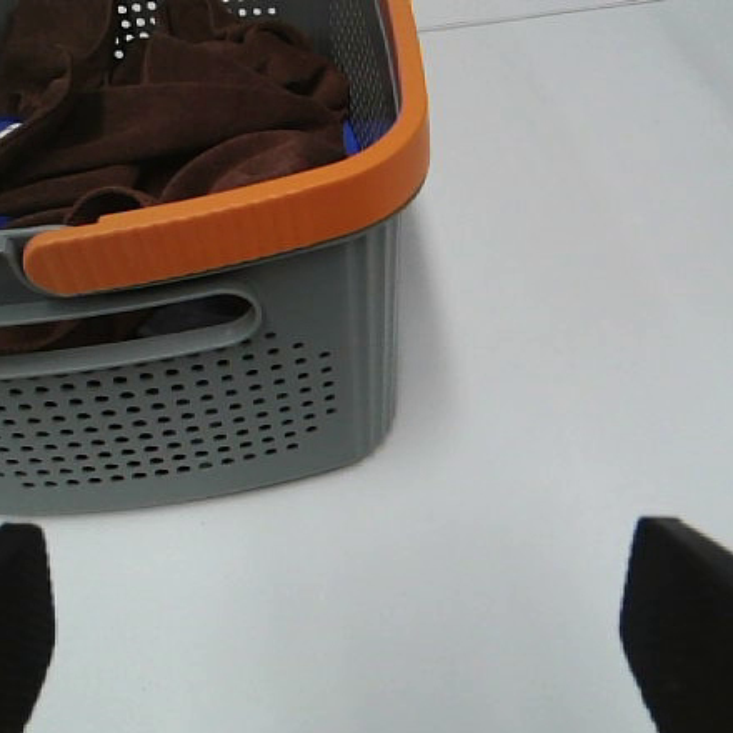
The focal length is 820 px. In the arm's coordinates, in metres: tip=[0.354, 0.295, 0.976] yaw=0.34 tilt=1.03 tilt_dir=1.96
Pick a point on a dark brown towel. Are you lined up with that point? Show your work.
Dark brown towel: at (165, 117)
Spot straight below the gripper: below the picture
Offset right in the picture: about -0.096 m
Offset up in the picture: about 0.314 m
Picture right, in the arm's axes = (cos(yaw), sin(yaw)) = (cos(0.34), sin(0.34)) = (0.943, 0.333)
Picture up, in the arm's axes = (-sin(yaw), cos(yaw)) = (-0.333, 0.943)
Move = offset right * picture right + offset up * picture up = -0.096 * (0.943, 0.333) + 0.314 * (-0.333, 0.943) = (-0.195, 0.264) m
Target = tip + move = (0.354, 0.295) + (-0.195, 0.264) = (0.159, 0.559) m
Distance to move = sqrt((-0.195)^2 + 0.264^2) = 0.328 m
Lined up (within 0.02 m)? 0.328 >= 0.02, so no
